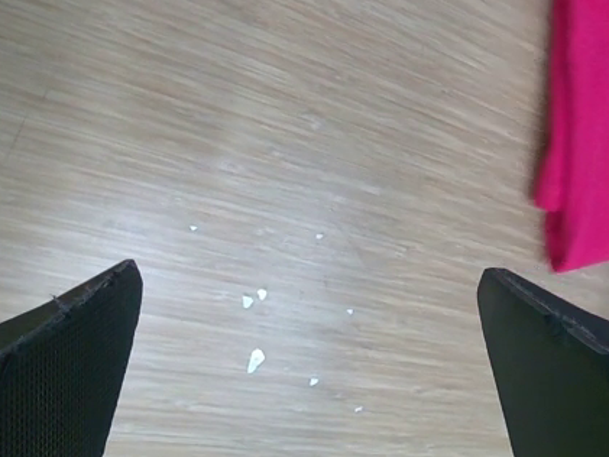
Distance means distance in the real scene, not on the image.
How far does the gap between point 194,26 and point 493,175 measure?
235mm

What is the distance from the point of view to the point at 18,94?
0.287m

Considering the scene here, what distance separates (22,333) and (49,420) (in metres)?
0.016

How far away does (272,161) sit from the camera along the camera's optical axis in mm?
345

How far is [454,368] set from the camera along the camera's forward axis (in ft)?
1.437

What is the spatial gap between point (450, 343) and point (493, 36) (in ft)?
0.743

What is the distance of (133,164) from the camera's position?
0.316 m

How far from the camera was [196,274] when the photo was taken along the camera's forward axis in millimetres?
344

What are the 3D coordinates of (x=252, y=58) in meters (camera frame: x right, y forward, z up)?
(-0.030, 0.326, 0.099)

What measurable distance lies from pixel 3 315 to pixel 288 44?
0.218 m

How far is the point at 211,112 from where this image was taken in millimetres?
325

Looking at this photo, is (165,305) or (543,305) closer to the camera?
(543,305)

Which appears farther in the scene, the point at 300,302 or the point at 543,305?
the point at 300,302

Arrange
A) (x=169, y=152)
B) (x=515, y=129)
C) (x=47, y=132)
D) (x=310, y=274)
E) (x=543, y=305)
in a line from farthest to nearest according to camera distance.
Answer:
(x=515, y=129) → (x=310, y=274) → (x=169, y=152) → (x=47, y=132) → (x=543, y=305)

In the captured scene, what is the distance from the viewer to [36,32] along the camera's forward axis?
0.284 metres

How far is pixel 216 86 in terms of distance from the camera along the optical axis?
32.2 centimetres

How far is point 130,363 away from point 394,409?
19.6 centimetres

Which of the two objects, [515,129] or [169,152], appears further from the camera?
[515,129]

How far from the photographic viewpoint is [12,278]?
1.006 ft

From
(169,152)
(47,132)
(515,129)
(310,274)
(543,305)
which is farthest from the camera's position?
(515,129)

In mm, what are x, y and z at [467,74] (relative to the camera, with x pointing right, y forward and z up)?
(113, 383, 106)

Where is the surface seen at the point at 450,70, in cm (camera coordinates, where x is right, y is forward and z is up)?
(9.9, 37.7, 10.7)

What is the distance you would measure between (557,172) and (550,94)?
0.193 ft
